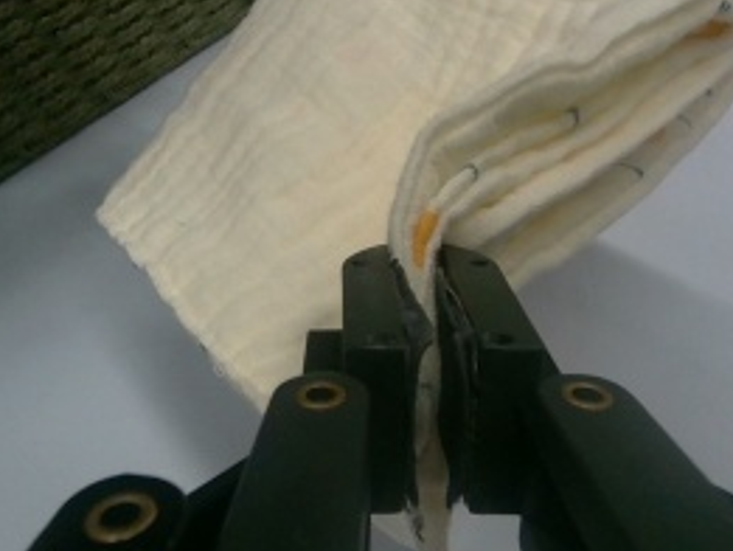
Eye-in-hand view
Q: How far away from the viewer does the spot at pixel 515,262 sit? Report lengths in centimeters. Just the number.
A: 13.5
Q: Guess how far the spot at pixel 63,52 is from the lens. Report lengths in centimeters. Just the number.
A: 29.8
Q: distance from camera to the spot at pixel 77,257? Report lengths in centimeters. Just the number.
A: 27.2
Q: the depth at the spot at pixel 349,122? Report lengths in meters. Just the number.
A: 0.163
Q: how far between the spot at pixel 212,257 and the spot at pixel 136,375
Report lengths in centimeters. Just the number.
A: 10.1
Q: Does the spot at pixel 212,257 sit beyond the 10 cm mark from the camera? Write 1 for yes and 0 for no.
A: 1
